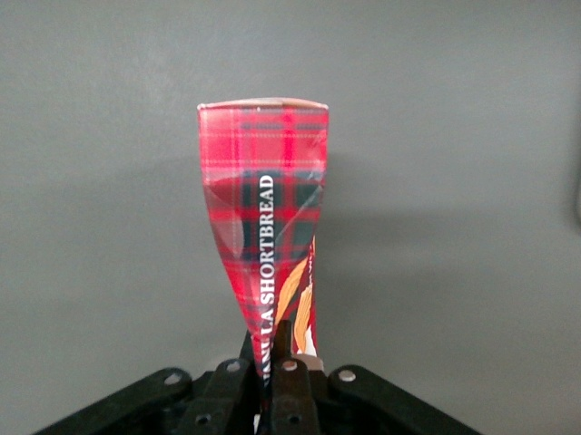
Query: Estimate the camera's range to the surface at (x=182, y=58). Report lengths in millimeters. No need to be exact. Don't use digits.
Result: Two hundred seventy-three millimetres
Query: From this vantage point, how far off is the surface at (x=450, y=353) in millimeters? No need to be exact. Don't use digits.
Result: Three hundred forty-six millimetres
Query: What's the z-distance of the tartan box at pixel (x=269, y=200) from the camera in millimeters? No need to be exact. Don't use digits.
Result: One hundred seventeen millimetres
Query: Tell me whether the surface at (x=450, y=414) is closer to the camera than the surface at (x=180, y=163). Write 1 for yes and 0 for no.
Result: 0
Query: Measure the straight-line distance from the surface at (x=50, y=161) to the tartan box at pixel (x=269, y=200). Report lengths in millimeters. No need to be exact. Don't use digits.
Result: Two hundred fifty-three millimetres
